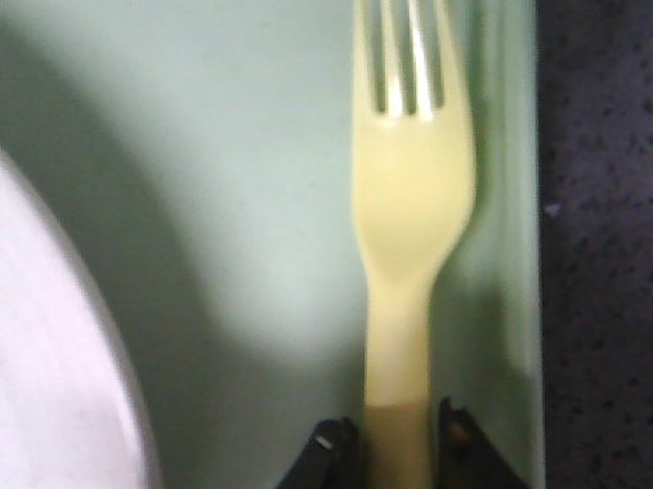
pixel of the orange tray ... Not in the image
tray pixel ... x=273, y=193
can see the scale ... No
